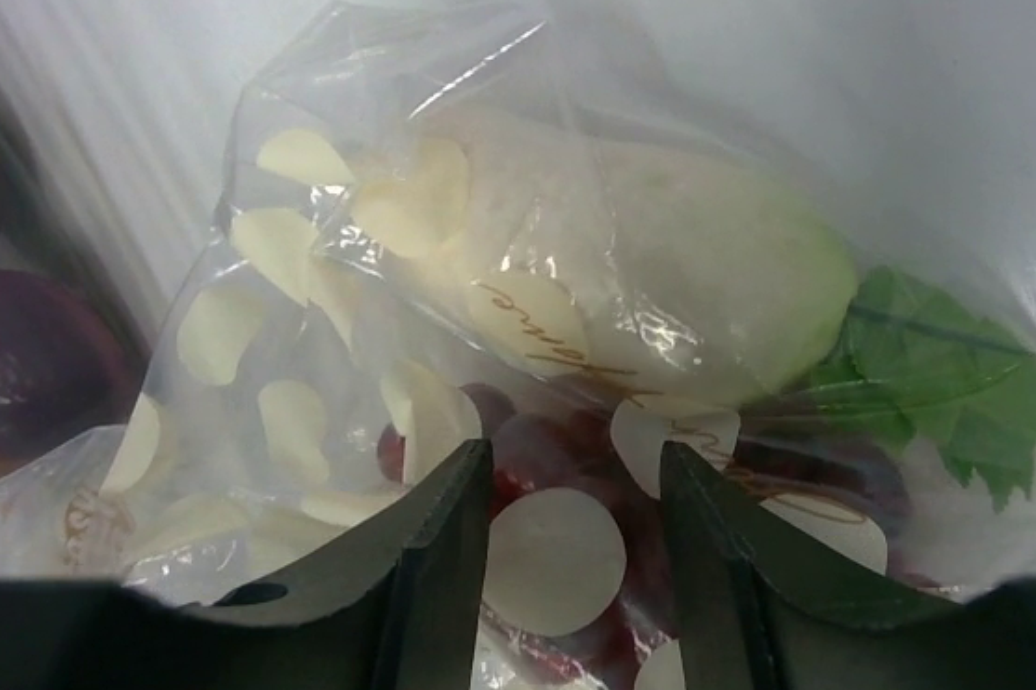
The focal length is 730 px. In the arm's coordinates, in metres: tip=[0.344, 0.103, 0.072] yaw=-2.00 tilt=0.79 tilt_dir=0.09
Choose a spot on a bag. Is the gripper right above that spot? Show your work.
Bag: pixel (558, 562)
Where the gripper would land: (582, 454)
Gap right in the picture ~ 0.001 m
Gap up in the picture ~ -0.018 m
Picture right, in the arm's axes = (cos(yaw), sin(yaw)) = (cos(-2.00), sin(-2.00)) = (-0.416, -0.909)
Picture up, in the arm's axes = (-sin(yaw), cos(yaw)) = (0.909, -0.416)
Move = gap right * picture right + gap up * picture up = 0.001 * (-0.416, -0.909) + (-0.018) * (0.909, -0.416) = (-0.017, 0.007) m
Target = tip + move = (0.344, 0.103) + (-0.017, 0.007) = (0.327, 0.110) m
Length of the move = sqrt((-0.017)**2 + 0.007**2) = 0.018 m
Lined up (within 0.02 m)? 0.018 < 0.02, so yes
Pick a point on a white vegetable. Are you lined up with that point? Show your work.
White vegetable: pixel (696, 266)
Where the gripper would land: (582, 454)
Gap right in the picture ~ 0.020 m
Gap up in the picture ~ 0.039 m
Picture right, in the arm's axes = (cos(yaw), sin(yaw)) = (cos(-2.00), sin(-2.00)) = (-0.416, -0.909)
Picture up, in the arm's axes = (-sin(yaw), cos(yaw)) = (0.909, -0.416)
Move = gap right * picture right + gap up * picture up = 0.020 * (-0.416, -0.909) + 0.039 * (0.909, -0.416) = (0.027, -0.034) m
Target = tip + move = (0.344, 0.103) + (0.027, -0.034) = (0.371, 0.069) m
Length of the move = sqrt(0.027**2 + (-0.034)**2) = 0.043 m
Lined up (within 0.02 m)? 0.043 >= 0.02, so no
